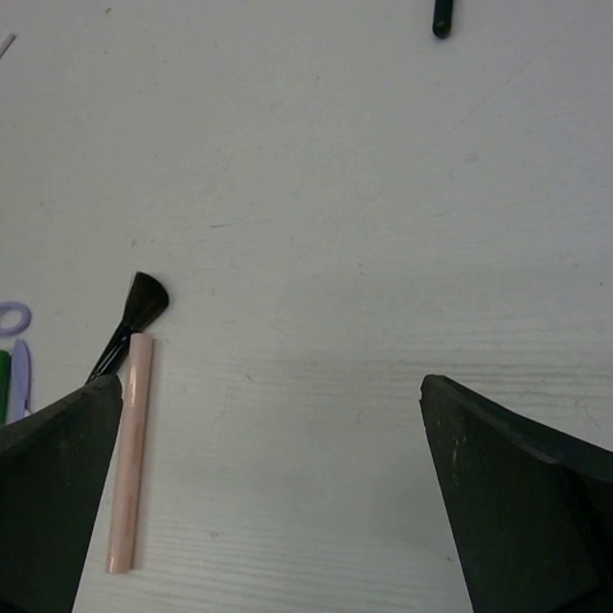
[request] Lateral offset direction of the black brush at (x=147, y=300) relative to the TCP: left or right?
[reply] left
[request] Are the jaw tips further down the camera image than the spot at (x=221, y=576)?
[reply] no
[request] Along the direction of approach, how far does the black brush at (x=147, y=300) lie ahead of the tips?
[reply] 12.4 centimetres
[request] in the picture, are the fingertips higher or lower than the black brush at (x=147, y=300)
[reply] lower
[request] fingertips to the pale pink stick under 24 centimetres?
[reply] yes
